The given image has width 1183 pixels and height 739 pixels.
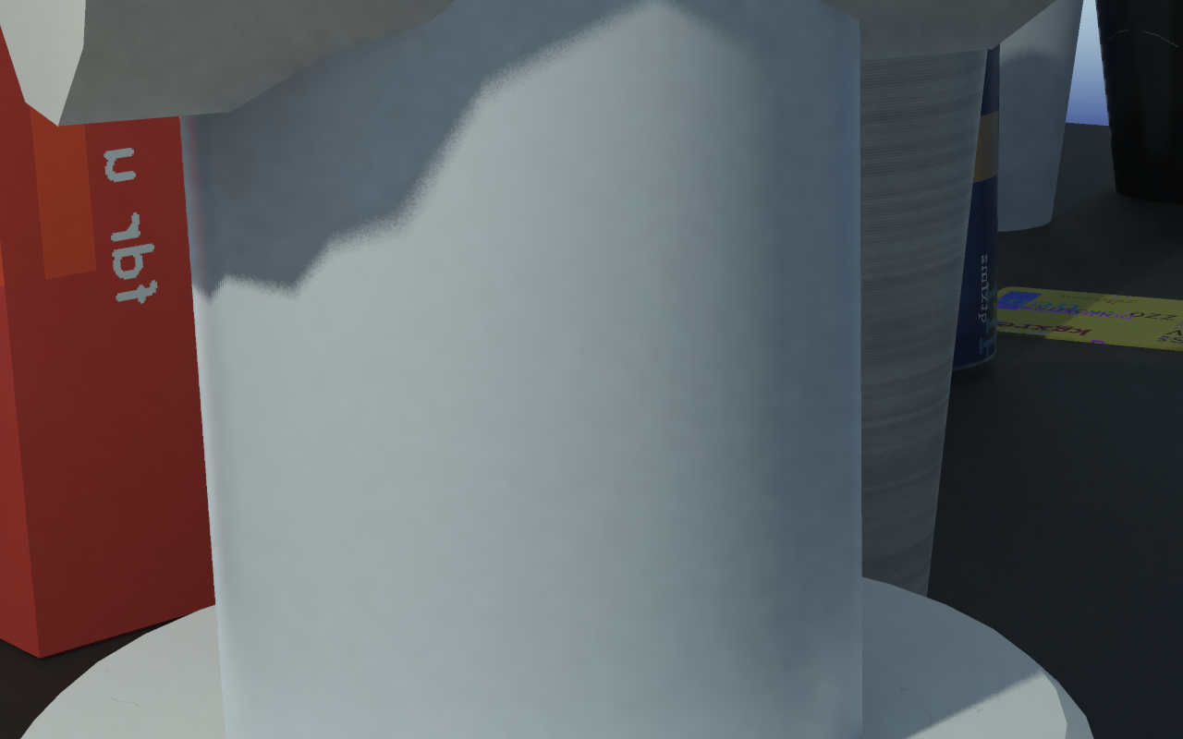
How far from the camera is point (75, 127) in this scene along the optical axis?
417 mm

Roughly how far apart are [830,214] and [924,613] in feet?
0.282

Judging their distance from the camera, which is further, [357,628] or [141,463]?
[141,463]

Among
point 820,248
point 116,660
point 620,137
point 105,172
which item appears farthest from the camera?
point 105,172

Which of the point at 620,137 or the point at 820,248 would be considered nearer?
the point at 620,137

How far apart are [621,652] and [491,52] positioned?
0.225 feet

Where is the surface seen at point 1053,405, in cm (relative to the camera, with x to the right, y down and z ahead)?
(11.1, 0.9, 57.6)

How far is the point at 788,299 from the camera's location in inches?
10.57

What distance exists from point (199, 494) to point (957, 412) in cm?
20.4

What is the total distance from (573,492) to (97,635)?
0.654ft

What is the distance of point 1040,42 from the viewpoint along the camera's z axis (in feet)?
2.506

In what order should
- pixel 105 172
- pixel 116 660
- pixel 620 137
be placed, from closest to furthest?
pixel 620 137, pixel 116 660, pixel 105 172

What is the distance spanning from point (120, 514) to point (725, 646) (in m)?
0.192

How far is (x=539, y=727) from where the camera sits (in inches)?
10.55

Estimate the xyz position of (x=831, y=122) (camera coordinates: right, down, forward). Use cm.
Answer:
(2.7, -2.8, 27.3)

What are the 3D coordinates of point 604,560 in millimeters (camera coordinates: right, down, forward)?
(1, 21, 264)

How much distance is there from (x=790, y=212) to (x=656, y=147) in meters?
0.020

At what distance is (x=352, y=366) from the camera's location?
26.2cm

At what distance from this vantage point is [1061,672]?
410mm

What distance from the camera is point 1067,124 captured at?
1000 millimetres

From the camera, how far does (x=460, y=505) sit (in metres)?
0.262

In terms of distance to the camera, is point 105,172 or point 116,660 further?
point 105,172

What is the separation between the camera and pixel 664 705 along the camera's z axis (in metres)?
0.270
